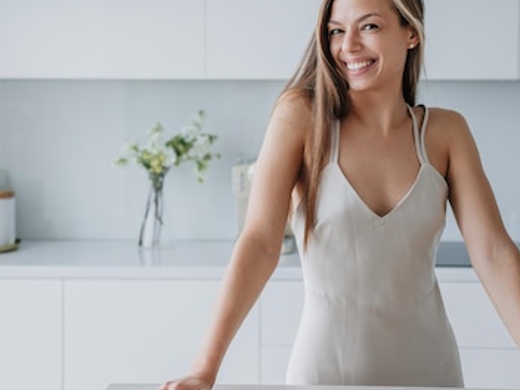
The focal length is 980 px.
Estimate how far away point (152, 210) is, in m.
3.225
